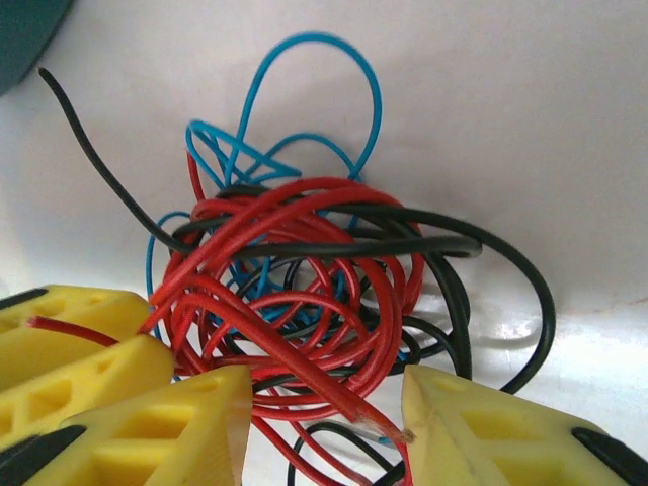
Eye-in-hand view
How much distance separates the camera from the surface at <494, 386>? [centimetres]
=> 12.4
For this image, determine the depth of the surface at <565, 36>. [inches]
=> 3.5
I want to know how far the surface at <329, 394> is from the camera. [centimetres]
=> 8.3
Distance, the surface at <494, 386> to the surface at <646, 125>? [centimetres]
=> 8.2
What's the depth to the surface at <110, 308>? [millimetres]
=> 129
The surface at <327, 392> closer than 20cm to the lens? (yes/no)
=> yes
